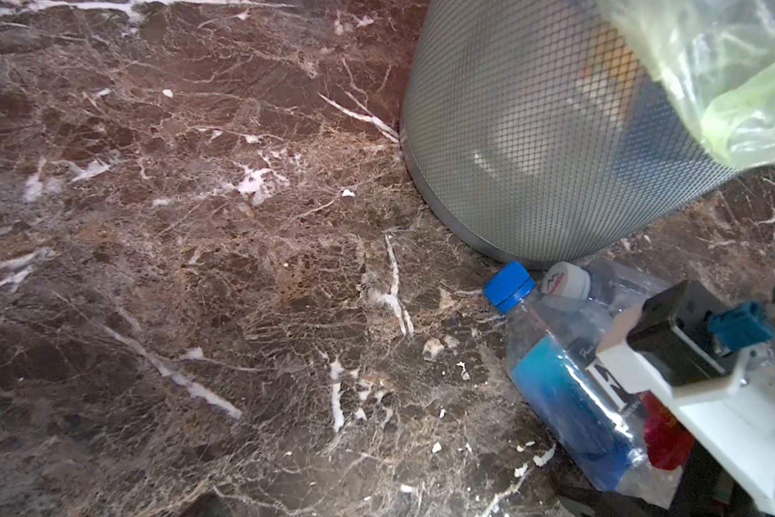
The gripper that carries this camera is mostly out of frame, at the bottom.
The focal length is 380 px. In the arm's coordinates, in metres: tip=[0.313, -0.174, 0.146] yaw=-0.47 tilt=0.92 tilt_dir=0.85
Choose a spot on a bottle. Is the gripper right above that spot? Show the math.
Bottle: at (594, 416)
Spot straight below the gripper: (327, 492)
Error right in the picture ≈ 0.142 m
Error up in the picture ≈ 0.036 m
Picture right, in the arm's axes = (cos(yaw), sin(yaw)) = (cos(-0.47), sin(-0.47)) = (0.892, -0.453)
Picture up, in the arm's axes = (-sin(yaw), cos(yaw)) = (0.453, 0.892)
Move = error right × picture right + error up × picture up = 0.142 × (0.892, -0.453) + 0.036 × (0.453, 0.892) = (0.143, -0.032) m
Goal = tip + move = (0.313, -0.174) + (0.143, -0.032) = (0.456, -0.206) m
Distance to move = √(0.143² + (-0.032)²) = 0.147 m
Lined up (within 0.02 m)? 0.147 ≥ 0.02, so no
